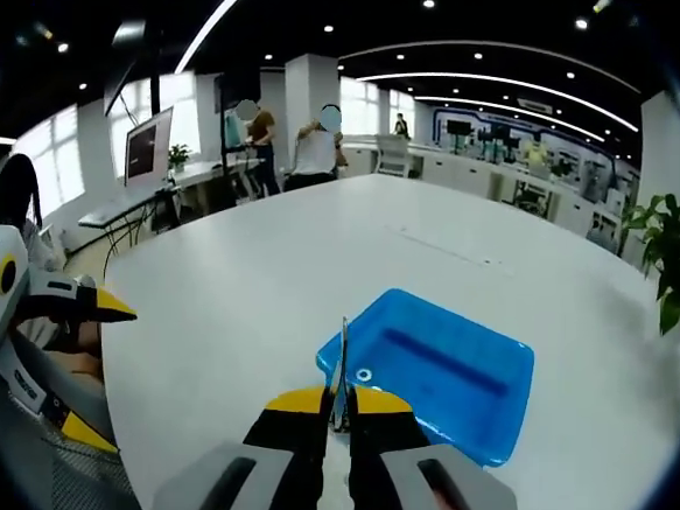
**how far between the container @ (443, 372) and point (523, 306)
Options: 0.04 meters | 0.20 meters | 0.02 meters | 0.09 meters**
0.20 meters

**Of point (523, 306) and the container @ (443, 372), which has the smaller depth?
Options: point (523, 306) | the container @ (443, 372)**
the container @ (443, 372)

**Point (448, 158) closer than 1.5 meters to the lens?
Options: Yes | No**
No

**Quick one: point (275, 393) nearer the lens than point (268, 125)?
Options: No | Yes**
Yes

